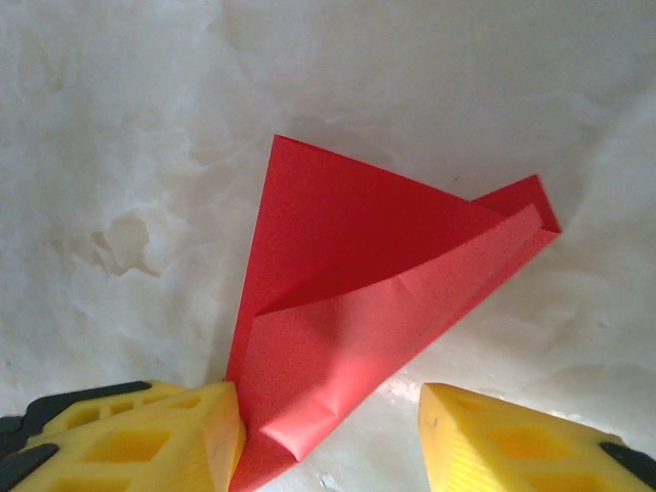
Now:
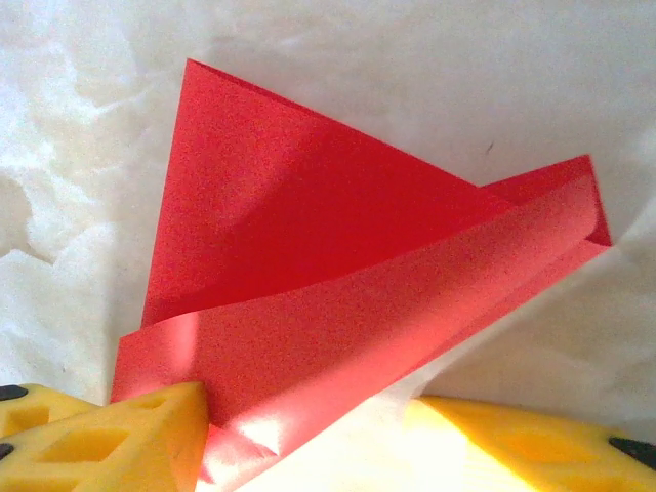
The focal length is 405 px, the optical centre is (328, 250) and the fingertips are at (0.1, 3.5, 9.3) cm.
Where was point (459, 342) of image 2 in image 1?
[448, 328]
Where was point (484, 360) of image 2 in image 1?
[467, 326]
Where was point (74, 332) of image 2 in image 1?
[169, 331]
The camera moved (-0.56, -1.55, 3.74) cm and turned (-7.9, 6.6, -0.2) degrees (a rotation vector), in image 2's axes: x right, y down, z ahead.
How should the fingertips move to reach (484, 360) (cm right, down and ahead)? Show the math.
Same point in image 1: (467, 326)
Lens distortion: small
Without the rotation = (467, 326) rotated by (7.9, -6.6, 0.2) degrees = (415, 268)
Shift in y = 268 − 360 = -92 px
Pixels from centre = 268 − 250 = 18 px
Depth = (focal length × move down − pixels from centre × move ahead) ÷ shift = (405 × (-1.55) − 18 × 3.74) ÷ (-92) = (-627.75 − 67.32) ÷ (-92) = -695.07 ÷ (-92) = 7.6 cm
Right of the camera = (x − centre x) × depth ÷ focal length = (484 − 328) × 7.6 ÷ 405 = 2.9 cm
Down from the camera = (y − centre y) × depth ÷ focal length = (360 − 250) × 7.6 ÷ 405 = 2.1 cm
Offset = (right, down, depth) − fingertips = (2.9, 2.1, 7.6) − (0.1, 3.5, 9.3) = (2.8, -1.4, -1.7) cm
Between the fingers? no
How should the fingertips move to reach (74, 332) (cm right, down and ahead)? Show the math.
Same point in image 1: (169, 331)
Lens distortion: small
Without the rotation = (169, 331) rotated by (7.9, -6.6, 0.2) degrees = (116, 276)
Shift in y = 276 − 332 = -56 px
Pixels from centre = 276 − 250 = 26 px
Depth = (focal length × move down − pixels from centre × move ahead) ÷ shift = (405 × (-1.55) − 26 × 3.74) ÷ (-56) = (-627.75 − 97.24) ÷ (-56) = -724.99 ÷ (-56) = 12.9 cm
Right of the camera = (x − centre x) × depth ÷ focal length = (74 − 328) × 12.9 ÷ 405 = -8.1 cm
Down from the camera = (y − centre y) × depth ÷ focal length = (332 − 250) × 12.9 ÷ 405 = 2.6 cm
Offset = (right, down, depth) − fingertips = (-8.1, 2.6, 12.9) − (0.1, 3.5, 9.3) = (-8.2, -0.9, 3.6) cm
Between the fingers? no
